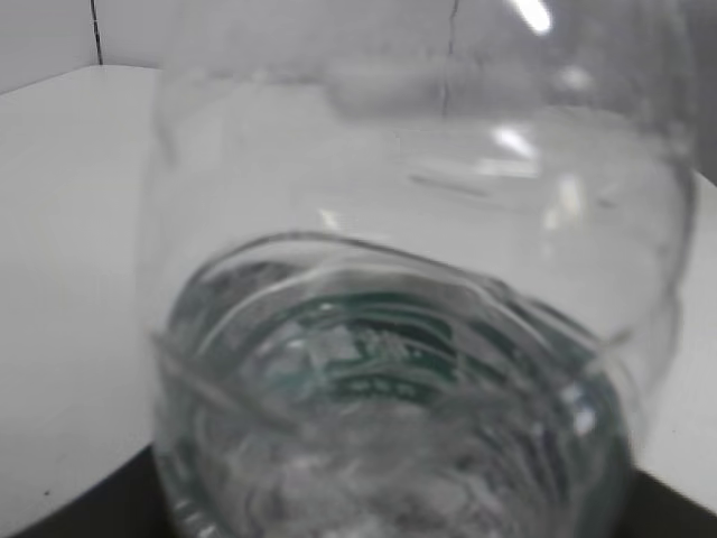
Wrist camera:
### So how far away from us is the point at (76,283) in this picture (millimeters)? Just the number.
261

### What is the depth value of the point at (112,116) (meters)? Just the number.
0.478

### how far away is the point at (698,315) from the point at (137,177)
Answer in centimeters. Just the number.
34.3

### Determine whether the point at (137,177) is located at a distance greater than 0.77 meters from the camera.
nope

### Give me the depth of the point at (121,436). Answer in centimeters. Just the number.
18.3

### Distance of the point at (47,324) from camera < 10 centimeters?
nope

